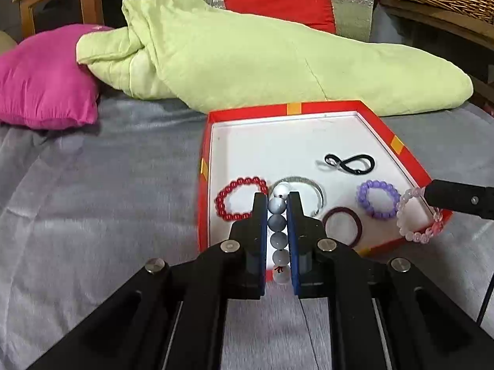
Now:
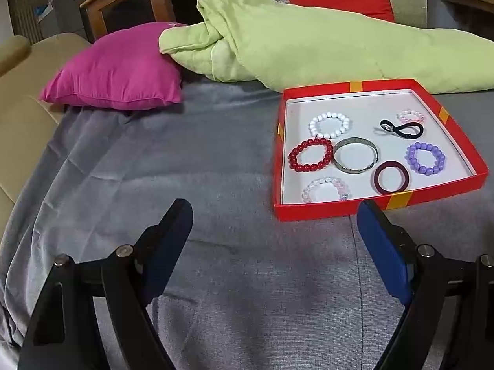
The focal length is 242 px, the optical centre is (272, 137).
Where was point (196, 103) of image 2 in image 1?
[113, 123]
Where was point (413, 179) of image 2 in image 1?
[367, 229]
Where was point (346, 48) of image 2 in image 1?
[285, 64]
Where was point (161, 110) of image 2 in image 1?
[77, 130]
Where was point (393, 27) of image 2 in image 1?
[339, 41]
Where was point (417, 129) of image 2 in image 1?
[367, 163]
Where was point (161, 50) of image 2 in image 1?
[78, 60]
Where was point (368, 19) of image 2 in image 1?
[310, 30]
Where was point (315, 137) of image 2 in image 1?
[247, 175]
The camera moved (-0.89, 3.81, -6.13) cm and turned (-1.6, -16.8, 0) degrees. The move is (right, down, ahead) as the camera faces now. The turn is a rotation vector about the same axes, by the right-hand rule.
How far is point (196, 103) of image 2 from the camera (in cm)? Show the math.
Same point in image 1: (113, 123)
Lens distortion: too large to triangulate
Estimated depth ≈ 54.7 cm
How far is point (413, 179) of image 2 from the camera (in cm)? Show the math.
Same point in image 1: (367, 229)
Lens distortion: too large to triangulate
Estimated depth ≈ 25.6 cm
